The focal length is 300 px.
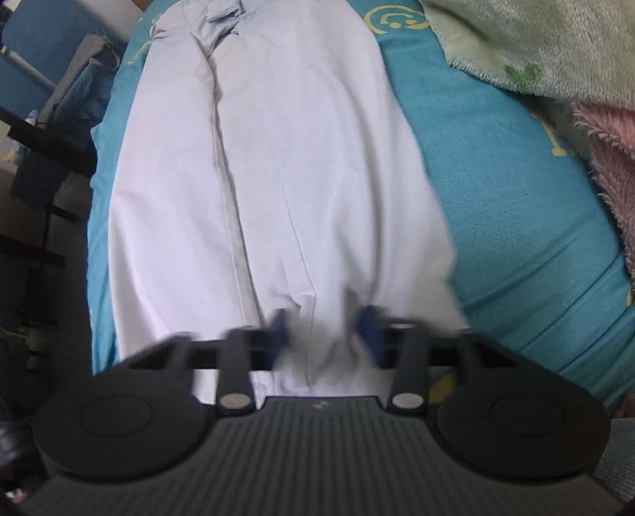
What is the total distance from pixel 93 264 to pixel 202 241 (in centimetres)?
18.4

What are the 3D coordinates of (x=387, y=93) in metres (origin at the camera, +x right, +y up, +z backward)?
(0.046, 0.110, -0.188)

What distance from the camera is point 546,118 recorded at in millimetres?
163

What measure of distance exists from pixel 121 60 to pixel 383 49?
3.478 feet

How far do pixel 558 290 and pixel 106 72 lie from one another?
3.885 feet

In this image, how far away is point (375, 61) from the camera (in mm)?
197

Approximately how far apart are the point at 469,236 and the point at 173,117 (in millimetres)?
303

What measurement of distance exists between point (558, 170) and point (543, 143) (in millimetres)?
23

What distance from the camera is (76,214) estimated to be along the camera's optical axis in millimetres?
1075

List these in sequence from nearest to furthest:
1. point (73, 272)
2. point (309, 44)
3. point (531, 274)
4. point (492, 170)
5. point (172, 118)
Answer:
point (531, 274) < point (492, 170) < point (309, 44) < point (172, 118) < point (73, 272)

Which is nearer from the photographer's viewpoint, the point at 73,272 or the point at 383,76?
the point at 383,76

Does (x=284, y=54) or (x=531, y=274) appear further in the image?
(x=284, y=54)

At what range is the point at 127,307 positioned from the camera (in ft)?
0.66

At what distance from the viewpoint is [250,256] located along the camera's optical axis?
0.655 feet

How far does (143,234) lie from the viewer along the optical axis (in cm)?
23.3

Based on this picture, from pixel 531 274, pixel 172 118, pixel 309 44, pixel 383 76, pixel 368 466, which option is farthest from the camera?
pixel 172 118

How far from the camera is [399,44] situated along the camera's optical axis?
211mm

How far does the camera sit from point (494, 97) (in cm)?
17.5

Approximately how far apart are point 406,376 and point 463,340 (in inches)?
1.17

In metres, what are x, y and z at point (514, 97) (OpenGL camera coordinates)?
(0.149, 0.117, -0.172)

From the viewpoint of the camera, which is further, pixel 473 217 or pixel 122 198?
pixel 122 198

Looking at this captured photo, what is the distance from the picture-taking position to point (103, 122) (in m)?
0.36

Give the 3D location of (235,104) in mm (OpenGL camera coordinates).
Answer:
(-81, 133, -243)
